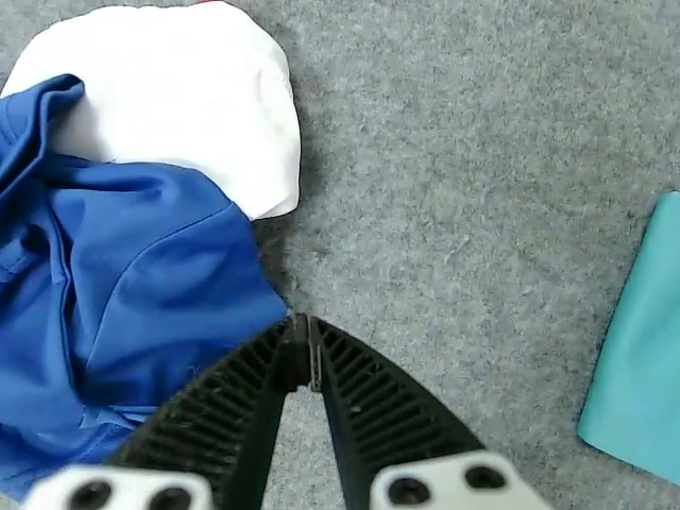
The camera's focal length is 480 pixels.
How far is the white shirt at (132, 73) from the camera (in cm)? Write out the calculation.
Physical size ~ 13.3 cm
Opposite edges: (32, 39), (300, 132)
Apparent size = sqrt((300 - 32)**2 + (132 - 39)**2) = 284 px
Distance from the camera = focal length * physical size / apparent size = 480 * 13.3 / 284 = 22.5 cm
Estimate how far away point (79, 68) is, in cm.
22.5
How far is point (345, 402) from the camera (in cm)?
9.7
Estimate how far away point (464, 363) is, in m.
0.283
